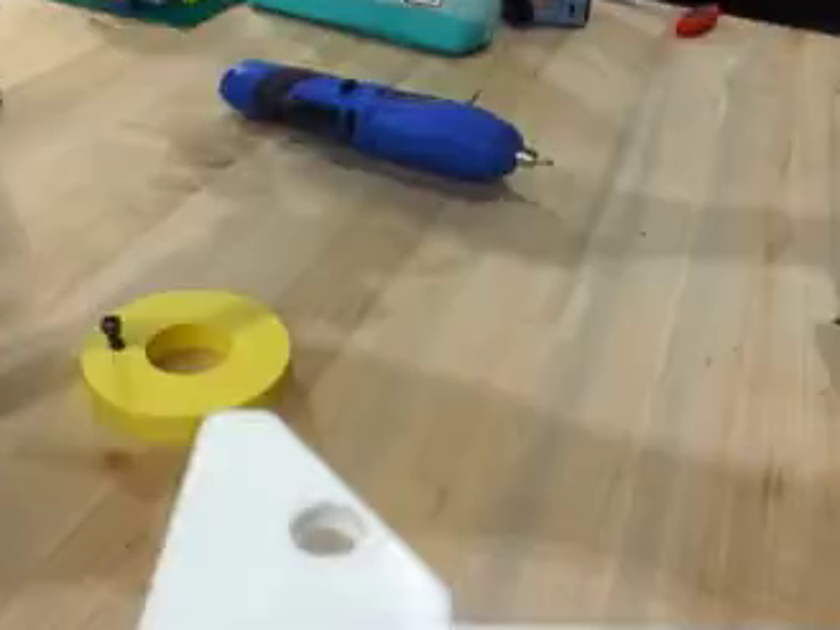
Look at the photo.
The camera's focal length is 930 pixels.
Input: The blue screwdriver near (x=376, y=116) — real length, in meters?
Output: 0.21 m
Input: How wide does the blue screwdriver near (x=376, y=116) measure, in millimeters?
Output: 47 mm
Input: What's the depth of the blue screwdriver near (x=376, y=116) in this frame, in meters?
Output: 0.58 m
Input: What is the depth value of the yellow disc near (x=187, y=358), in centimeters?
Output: 43 cm
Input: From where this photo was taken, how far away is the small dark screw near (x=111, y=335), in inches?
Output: 16 in
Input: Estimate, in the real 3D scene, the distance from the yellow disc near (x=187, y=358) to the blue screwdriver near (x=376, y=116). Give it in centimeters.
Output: 22 cm
